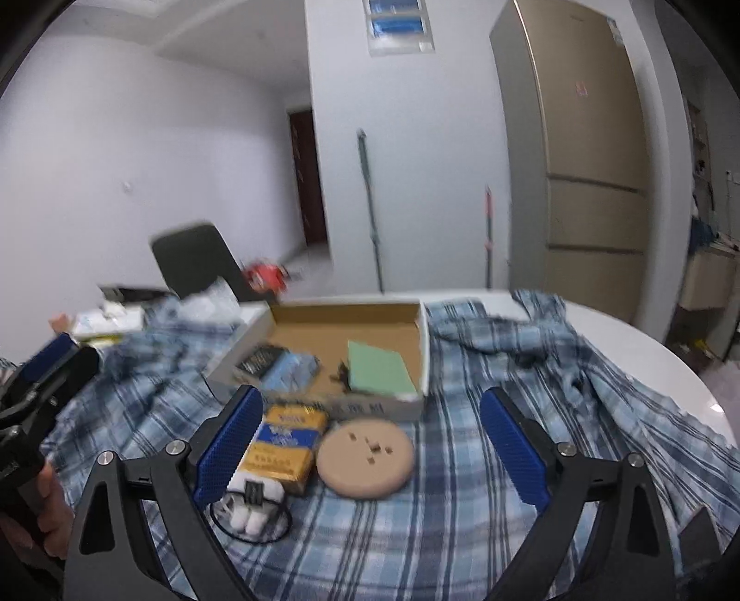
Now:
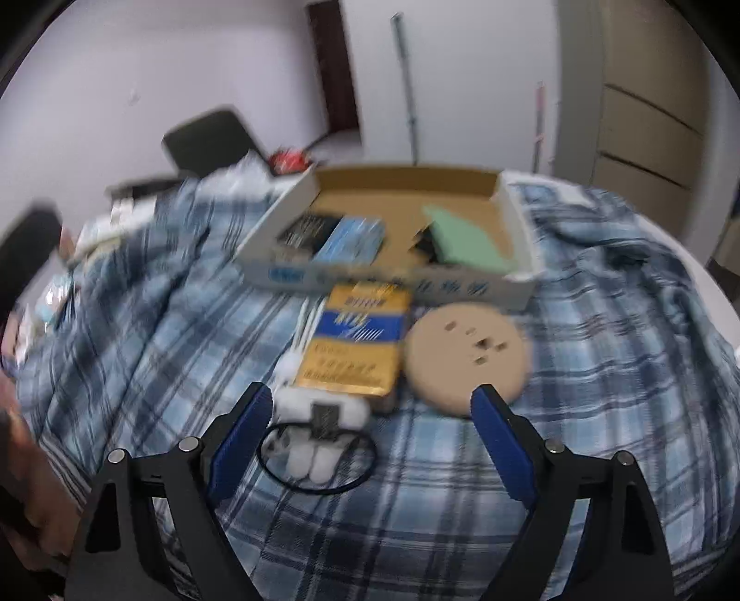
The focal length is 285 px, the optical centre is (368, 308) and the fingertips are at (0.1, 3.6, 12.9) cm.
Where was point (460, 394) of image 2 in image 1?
[352, 483]
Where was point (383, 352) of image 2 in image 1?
[299, 454]
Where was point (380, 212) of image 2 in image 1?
[315, 347]
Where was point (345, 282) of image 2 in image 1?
[280, 404]
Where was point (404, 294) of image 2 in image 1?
[321, 414]
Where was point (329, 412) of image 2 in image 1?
[256, 487]
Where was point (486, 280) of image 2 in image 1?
[381, 402]
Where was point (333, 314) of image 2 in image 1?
[270, 427]
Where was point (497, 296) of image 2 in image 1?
[393, 412]
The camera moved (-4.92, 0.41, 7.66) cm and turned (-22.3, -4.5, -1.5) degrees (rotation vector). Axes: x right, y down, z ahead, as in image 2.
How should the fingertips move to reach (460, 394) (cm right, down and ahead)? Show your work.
Same point in image 1: (352, 483)
Lens distortion: too large to triangulate
Estimated depth: about 14.6 cm
Right of the camera: about 5.1 cm
Down from the camera: about 4.7 cm
Offset = (right, down, depth) - fingertips = (5.1, 4.7, 14.6) - (0.1, 3.6, 12.9) = (5.0, 1.1, 1.7) cm
Between the fingers? maybe
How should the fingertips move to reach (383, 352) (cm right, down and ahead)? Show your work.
Same point in image 1: (299, 454)
Lens distortion: too large to triangulate
Estimated depth: about 15.8 cm
Right of the camera = (x - centre x) * depth / focal length = (383 - 368) * 15.8 / 285 = 0.8 cm
Down from the camera = (y - centre y) * depth / focal length = (352 - 308) * 15.8 / 285 = 2.4 cm
Offset = (right, down, depth) - fingertips = (0.8, 2.4, 15.8) - (0.1, 3.6, 12.9) = (0.7, -1.2, 2.9) cm
Between the fingers? no
